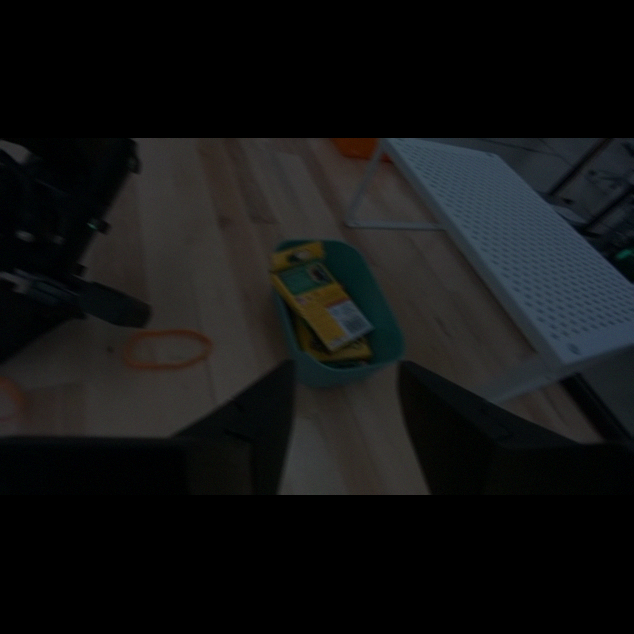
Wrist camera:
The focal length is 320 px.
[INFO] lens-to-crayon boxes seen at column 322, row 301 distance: 32.9 cm
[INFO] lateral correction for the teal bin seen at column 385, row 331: right
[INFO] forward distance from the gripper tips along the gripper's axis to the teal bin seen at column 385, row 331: 21.1 cm
